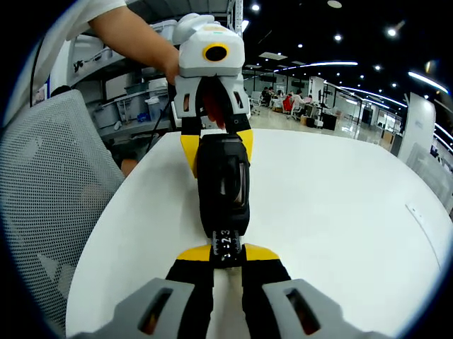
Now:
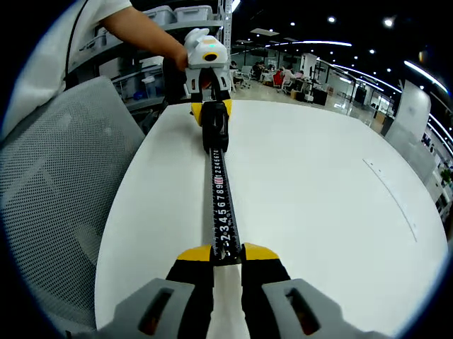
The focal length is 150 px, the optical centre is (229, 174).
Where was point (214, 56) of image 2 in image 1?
[223, 52]
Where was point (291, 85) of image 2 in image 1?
[301, 111]
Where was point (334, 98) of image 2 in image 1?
[342, 121]
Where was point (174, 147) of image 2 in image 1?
[157, 208]
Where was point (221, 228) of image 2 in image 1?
moved
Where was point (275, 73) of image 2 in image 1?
[284, 98]
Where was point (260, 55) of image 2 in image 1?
[269, 80]
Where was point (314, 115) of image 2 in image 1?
[343, 147]
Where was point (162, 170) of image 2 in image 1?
[132, 257]
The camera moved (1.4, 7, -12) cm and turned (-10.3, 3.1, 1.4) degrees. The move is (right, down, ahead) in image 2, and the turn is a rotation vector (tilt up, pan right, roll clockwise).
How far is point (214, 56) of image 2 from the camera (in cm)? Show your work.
In image 1: (223, 52)
Lens distortion: too large to triangulate
Depth by eye ≈ 21.9 cm
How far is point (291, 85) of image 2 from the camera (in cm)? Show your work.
In image 1: (301, 111)
Lens distortion: too large to triangulate
Depth by eye ≈ 368.9 cm
